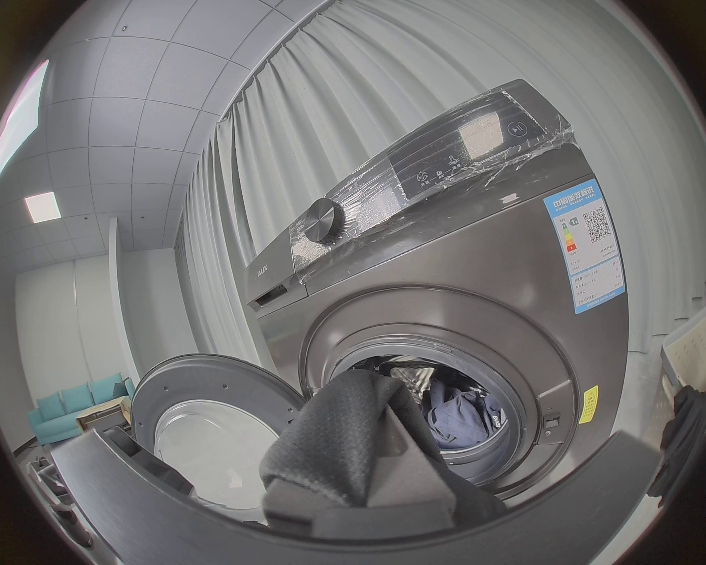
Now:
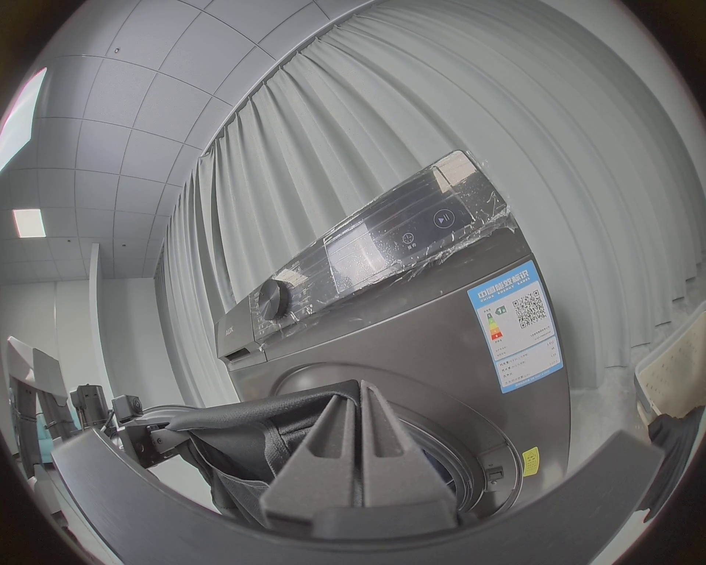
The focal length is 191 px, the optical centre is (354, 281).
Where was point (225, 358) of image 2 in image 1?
[255, 302]
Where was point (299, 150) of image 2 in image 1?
[324, 104]
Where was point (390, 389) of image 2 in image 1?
[455, 314]
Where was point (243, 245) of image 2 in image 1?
[266, 203]
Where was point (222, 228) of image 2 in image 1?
[243, 188]
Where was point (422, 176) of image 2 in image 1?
[490, 95]
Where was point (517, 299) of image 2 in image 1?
[587, 213]
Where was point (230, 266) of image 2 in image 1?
[253, 225]
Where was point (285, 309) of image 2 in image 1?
[337, 229]
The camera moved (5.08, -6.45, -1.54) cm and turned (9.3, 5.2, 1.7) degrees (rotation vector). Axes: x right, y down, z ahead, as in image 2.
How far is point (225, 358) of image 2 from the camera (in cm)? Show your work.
Match in image 1: (255, 302)
Lens distortion: too large to triangulate
Estimated depth: about 36.9 cm
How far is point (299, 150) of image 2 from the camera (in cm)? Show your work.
Match in image 1: (324, 104)
Lens distortion: too large to triangulate
Estimated depth: about 94.0 cm
